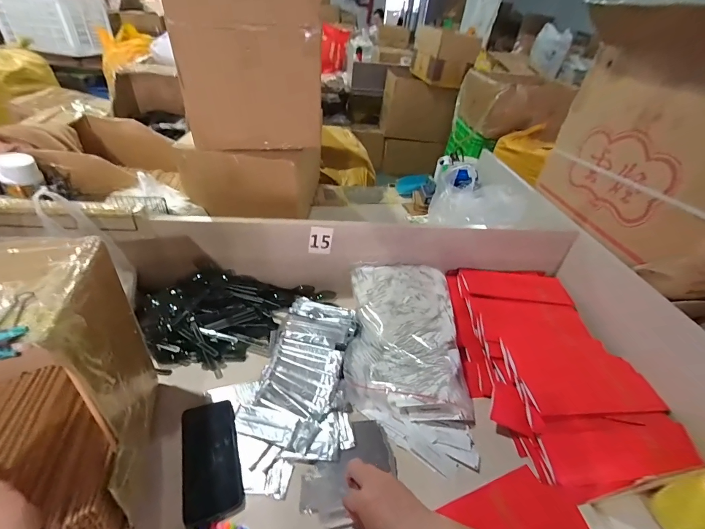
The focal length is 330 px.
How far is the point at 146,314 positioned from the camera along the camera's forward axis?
2.167 ft

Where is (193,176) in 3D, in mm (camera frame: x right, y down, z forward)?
(-401, -223, 826)

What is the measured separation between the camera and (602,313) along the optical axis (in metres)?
0.811

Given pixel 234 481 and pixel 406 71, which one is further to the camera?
pixel 406 71

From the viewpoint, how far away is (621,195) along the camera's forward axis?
0.703 metres

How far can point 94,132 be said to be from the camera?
1052 mm

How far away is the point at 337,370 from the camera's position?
581 mm

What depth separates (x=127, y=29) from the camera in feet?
6.548

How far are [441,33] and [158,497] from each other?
8.258 feet

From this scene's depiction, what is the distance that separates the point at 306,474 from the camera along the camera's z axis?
508 mm

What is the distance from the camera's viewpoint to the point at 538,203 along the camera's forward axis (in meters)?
0.992

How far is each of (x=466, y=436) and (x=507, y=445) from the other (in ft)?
0.250

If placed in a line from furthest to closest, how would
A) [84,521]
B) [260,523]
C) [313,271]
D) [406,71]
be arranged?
[406,71], [313,271], [260,523], [84,521]

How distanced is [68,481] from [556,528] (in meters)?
0.649

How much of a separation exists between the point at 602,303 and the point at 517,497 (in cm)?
54.1

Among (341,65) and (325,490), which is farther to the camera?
(341,65)

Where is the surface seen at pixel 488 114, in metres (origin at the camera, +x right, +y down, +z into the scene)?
(0.690, -0.760, 1.660)

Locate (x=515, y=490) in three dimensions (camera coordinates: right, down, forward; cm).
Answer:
(25.2, 35.0, 50.7)

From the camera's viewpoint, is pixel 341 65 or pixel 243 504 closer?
pixel 243 504

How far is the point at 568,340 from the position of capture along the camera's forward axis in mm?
734

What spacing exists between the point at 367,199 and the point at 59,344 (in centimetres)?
109.6

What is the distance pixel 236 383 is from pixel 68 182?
27.14 inches

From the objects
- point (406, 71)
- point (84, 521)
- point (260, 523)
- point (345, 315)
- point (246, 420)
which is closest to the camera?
point (84, 521)
